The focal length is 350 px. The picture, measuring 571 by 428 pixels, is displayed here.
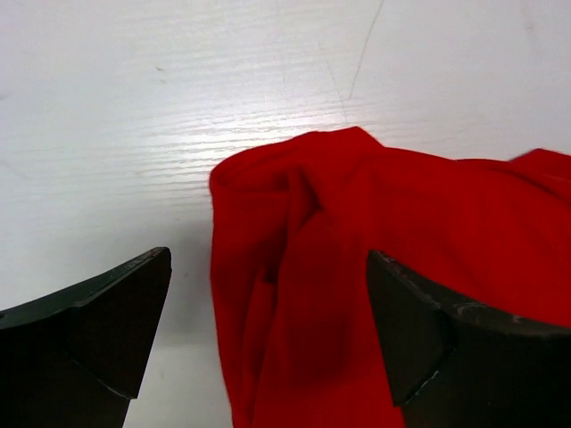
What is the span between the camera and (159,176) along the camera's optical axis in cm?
20.1

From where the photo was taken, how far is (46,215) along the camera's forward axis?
199mm

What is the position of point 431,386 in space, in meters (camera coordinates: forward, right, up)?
(0.084, 0.037, -0.041)

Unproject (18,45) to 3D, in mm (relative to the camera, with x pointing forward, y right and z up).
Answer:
(188, -141, 93)

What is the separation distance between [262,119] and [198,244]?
0.082m

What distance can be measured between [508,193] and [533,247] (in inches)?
1.33

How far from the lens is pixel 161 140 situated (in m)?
0.198

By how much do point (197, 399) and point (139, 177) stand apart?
0.141 m

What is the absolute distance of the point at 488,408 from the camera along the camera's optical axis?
0.215 feet

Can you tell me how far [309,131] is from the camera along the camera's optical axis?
203 mm

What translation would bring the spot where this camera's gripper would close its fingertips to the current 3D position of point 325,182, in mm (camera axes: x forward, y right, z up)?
(37, 30, 35)

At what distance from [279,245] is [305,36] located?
120mm

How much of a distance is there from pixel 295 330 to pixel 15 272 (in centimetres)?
16.5

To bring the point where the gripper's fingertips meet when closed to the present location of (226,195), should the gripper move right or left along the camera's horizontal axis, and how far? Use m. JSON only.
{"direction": "left", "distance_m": 0.024}

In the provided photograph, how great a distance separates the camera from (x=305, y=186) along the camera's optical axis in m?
0.188

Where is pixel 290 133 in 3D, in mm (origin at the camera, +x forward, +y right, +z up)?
(203, 7, 49)

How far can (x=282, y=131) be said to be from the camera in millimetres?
202

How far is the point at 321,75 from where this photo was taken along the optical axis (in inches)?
7.89

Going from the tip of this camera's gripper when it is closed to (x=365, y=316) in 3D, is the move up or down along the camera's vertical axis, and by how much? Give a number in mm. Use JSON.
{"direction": "down", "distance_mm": 37}

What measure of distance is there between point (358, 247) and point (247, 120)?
94mm

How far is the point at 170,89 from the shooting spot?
0.196 metres

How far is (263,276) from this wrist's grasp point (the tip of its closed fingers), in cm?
5.1
